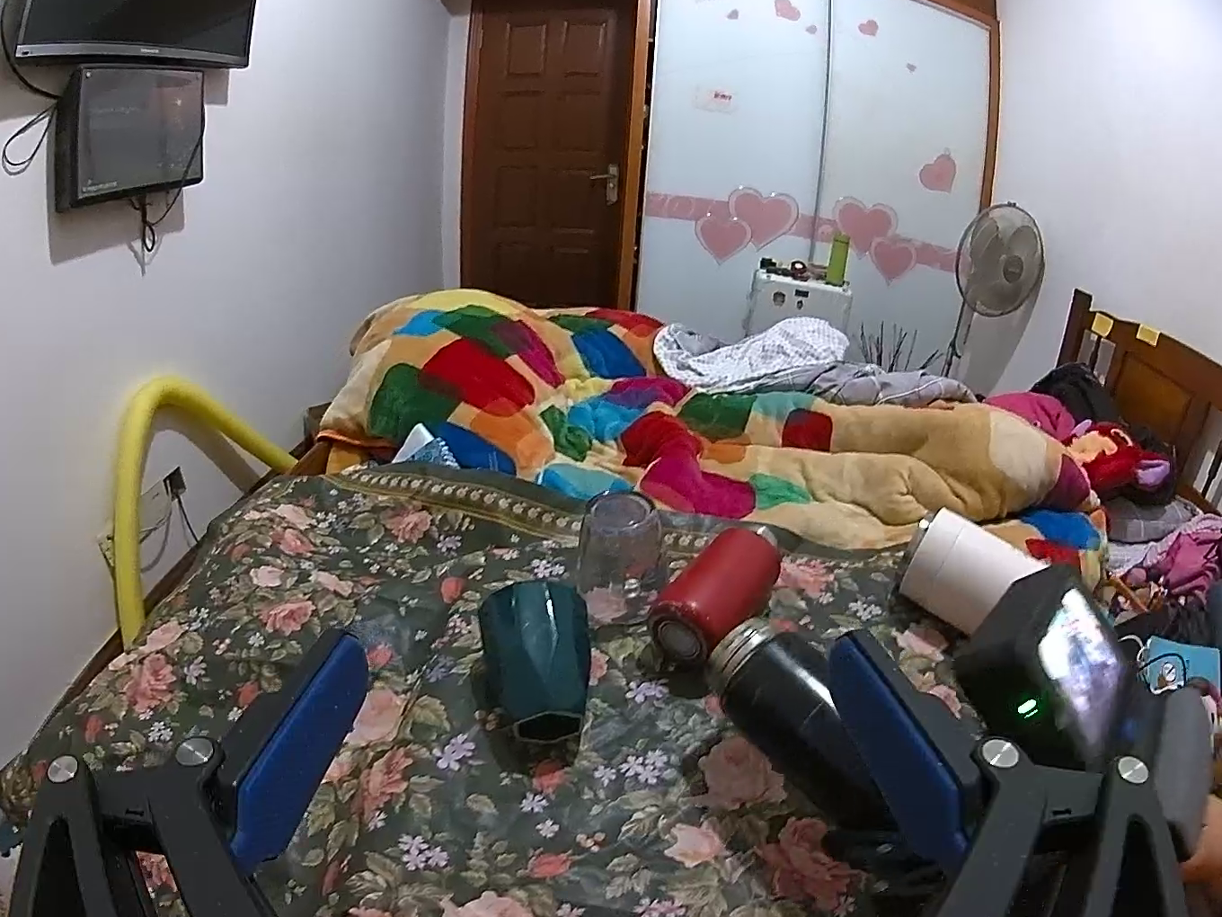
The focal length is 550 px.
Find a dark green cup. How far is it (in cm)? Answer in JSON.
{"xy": [535, 659], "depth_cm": 31.2}
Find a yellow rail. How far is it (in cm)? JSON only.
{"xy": [131, 468], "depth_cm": 87.0}
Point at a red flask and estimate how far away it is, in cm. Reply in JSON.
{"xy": [712, 595], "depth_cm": 36.3}
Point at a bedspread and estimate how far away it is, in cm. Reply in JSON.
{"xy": [506, 868], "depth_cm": 24.5}
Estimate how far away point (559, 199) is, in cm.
260.4
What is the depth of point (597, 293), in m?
2.828
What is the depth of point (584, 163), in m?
2.495
